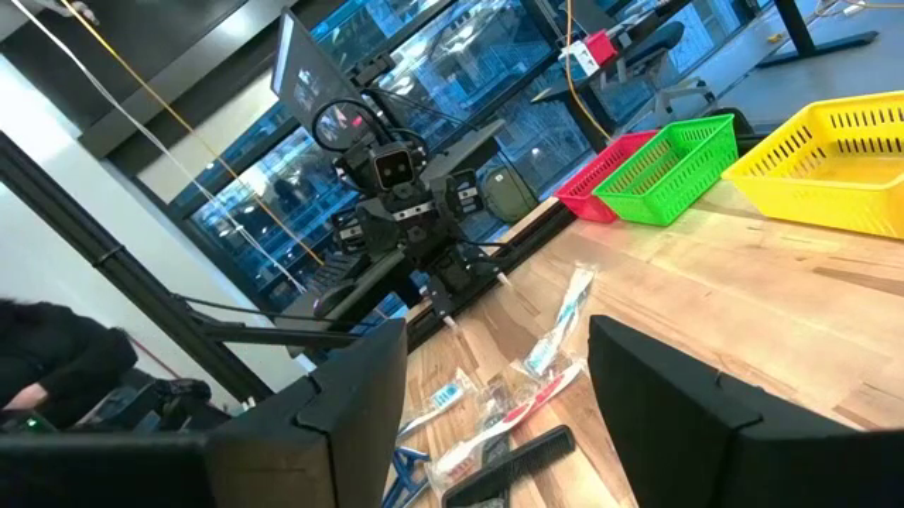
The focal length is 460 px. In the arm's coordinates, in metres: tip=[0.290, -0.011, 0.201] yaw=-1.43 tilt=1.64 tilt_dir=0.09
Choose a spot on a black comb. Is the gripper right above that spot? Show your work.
Black comb: at (531, 457)
Where the gripper would land: below the image
Error right in the image ≈ -0.096 m
Error up in the image ≈ 0.216 m
Image right, in the arm's axes = (cos(yaw), sin(yaw)) = (cos(-1.43), sin(-1.43)) = (0.140, -0.990)
Image up, in the arm's axes = (-sin(yaw), cos(yaw)) = (0.990, 0.140)
Move = error right * image right + error up * image up = -0.096 * (0.140, -0.990) + 0.216 * (0.990, 0.140) = (0.200, 0.125) m
Goal = tip + move = (0.290, -0.011) + (0.200, 0.125) = (0.490, 0.114) m
Distance to move = sqrt(0.200^2 + 0.125^2) = 0.236 m
Lined up (within 0.02 m)? 0.236 >= 0.02, so no
